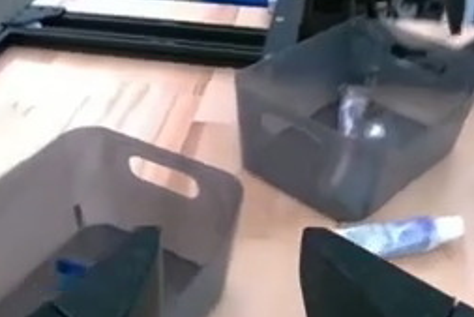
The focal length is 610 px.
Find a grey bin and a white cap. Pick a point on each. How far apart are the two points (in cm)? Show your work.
Grey bin: at (343, 173), depth ≈ 44.2 cm
White cap: at (450, 224), depth ≈ 43.4 cm
Difference in the image plane ≈ 8.3 cm
Depth difference = 44.2 − 43.4 = 0.8 cm
Straight-line distance = √(difference in the image plane² + depth difference²) = √(8.3² + 0.8²) = 8.3 cm
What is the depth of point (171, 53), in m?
0.69
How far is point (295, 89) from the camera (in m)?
0.56
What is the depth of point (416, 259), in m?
0.43
